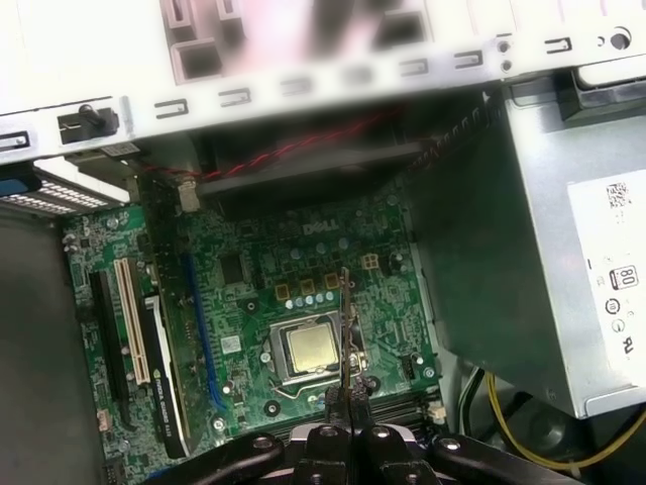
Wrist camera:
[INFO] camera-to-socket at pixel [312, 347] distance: 0.286 meters
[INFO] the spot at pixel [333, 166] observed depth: 0.155 meters
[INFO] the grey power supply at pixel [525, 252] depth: 0.171 meters
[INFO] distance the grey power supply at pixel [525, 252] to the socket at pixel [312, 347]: 0.165 meters
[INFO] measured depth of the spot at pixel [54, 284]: 0.263 meters
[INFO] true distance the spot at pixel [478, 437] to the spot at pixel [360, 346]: 0.121 meters
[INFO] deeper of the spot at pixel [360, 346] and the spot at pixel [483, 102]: the spot at pixel [360, 346]
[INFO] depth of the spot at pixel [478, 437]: 0.306 meters
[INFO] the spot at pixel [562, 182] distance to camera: 0.164 meters
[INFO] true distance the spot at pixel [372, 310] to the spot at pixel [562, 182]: 0.164 meters
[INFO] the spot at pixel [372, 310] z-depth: 0.297 meters
